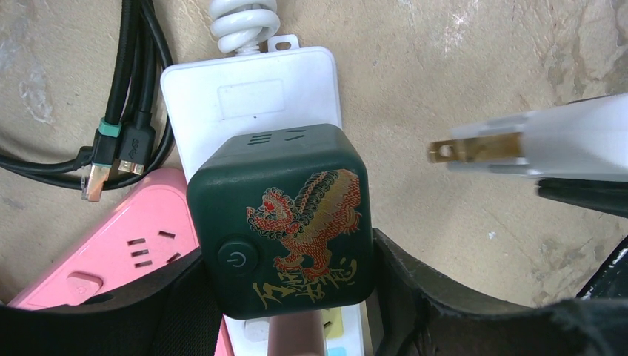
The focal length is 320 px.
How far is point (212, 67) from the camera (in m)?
0.14
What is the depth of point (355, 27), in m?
0.17
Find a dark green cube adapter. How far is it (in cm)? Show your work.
Location: (278, 189)
Edge pixels: (197, 233), (369, 209)
Size in pixels = √((369 − 197)² + (233 − 209)²) = 174 px
Actual size ≈ 5.5 cm
Distance = focal length × actual size / size in pixels = 320 × 5.5 / 174 = 10.1 cm
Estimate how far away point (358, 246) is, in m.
0.10
